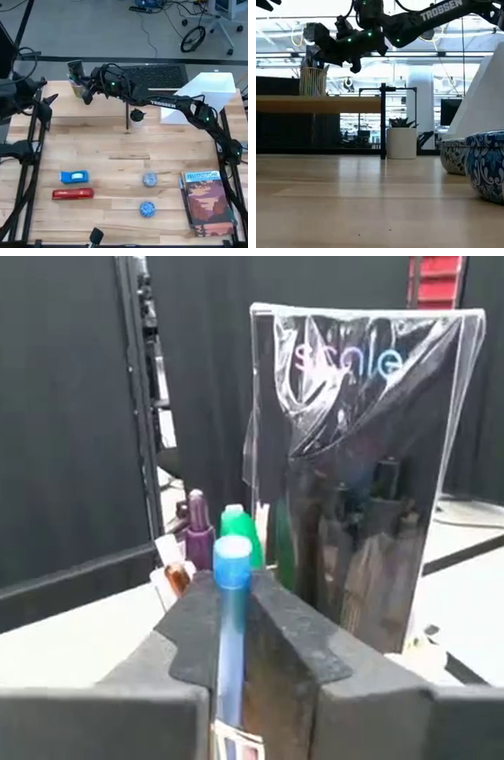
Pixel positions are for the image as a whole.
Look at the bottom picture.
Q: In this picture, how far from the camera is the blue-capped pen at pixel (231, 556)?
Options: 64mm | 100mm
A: 100mm
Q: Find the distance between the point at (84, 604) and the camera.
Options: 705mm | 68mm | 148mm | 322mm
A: 322mm
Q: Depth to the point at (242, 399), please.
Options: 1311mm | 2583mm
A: 1311mm
